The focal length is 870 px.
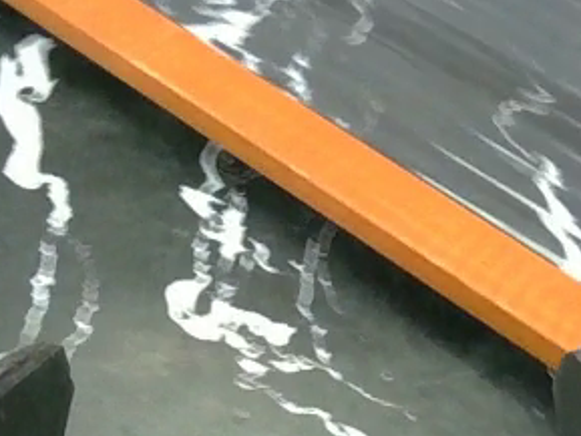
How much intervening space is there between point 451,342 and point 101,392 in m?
0.09

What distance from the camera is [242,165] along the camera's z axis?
0.792ft

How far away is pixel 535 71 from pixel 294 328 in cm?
10.9

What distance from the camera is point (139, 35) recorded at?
0.771 feet

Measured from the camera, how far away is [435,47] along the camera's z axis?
261 millimetres

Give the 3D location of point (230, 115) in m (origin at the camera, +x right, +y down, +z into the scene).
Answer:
(-0.015, -0.025, 0.220)

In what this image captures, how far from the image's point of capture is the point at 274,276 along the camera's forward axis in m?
0.22

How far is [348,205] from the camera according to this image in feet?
0.68

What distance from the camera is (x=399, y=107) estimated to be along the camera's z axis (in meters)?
0.25

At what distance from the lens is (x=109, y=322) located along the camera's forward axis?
216 mm

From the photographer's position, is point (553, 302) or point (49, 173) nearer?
point (553, 302)

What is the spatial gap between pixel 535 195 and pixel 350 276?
0.184 ft

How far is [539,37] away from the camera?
264 mm

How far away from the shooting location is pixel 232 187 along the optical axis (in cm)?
23.8

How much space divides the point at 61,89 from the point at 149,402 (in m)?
0.10

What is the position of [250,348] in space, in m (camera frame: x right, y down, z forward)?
(-0.009, 0.032, 0.213)

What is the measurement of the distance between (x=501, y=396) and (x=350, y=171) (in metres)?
0.07

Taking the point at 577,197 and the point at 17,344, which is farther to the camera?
the point at 577,197

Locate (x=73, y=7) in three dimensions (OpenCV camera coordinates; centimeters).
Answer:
(-5.7, -5.6, 24.0)
